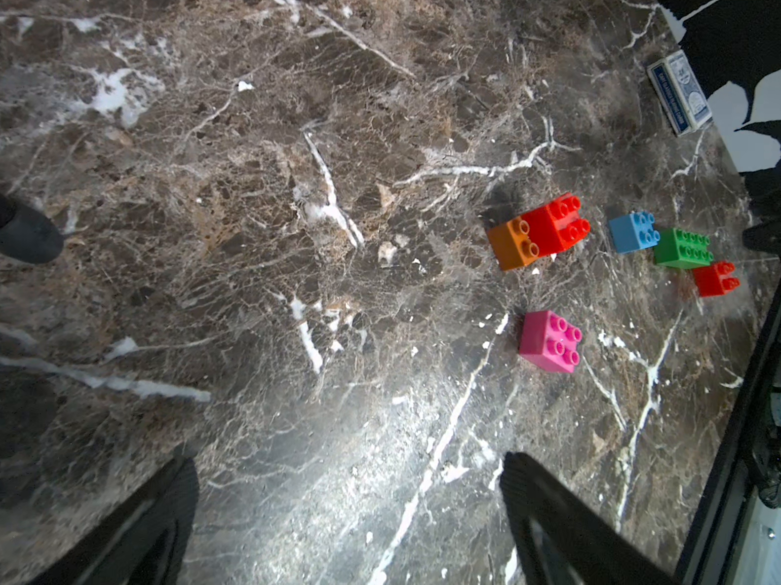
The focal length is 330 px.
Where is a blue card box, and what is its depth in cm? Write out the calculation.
Position in the image: (679, 98)
Edge pixels: (664, 58), (696, 130)
Apparent span = √((696 − 664)² + (130 − 58)²) = 79 px
Real span ≈ 9.2 cm
Depth = focal length × real span ÷ apparent span = 330 × 9.2 ÷ 79 = 38.4 cm
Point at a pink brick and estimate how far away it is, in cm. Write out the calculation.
Position in the image: (548, 341)
Edge pixels: (520, 336), (577, 345)
Apparent span = √((577 − 520)² + (345 − 336)²) = 58 px
Real span ≈ 3.9 cm
Depth = focal length × real span ÷ apparent span = 330 × 3.9 ÷ 58 = 22.2 cm
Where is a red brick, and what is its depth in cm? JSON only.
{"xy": [554, 226], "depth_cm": 22.3}
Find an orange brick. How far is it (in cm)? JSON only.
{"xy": [512, 245], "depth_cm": 23.5}
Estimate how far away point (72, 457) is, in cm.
13.0
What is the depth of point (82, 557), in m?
0.062
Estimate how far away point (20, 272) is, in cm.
13.4
